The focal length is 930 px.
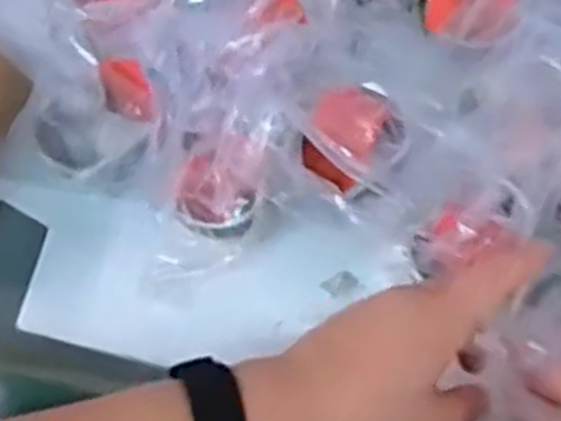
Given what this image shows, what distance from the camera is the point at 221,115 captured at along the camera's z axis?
486mm

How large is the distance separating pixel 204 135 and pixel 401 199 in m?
0.125

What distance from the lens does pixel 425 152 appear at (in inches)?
20.99

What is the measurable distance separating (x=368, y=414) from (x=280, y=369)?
0.149ft

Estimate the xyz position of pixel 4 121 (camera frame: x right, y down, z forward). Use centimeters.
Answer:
(-16.4, -5.4, 57.0)

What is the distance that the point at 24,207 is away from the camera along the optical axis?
0.588 m

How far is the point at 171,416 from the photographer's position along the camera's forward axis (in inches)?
15.37

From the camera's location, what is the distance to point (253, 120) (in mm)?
498

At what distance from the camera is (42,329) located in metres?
0.582

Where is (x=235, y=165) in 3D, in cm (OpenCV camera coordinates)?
(-2.3, -2.5, 49.7)

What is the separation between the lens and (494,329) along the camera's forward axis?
1.610 ft

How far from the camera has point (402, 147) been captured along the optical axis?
1.736ft

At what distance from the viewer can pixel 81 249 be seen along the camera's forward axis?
592 millimetres

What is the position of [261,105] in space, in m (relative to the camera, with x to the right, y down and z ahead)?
(-0.009, -0.057, 0.502)
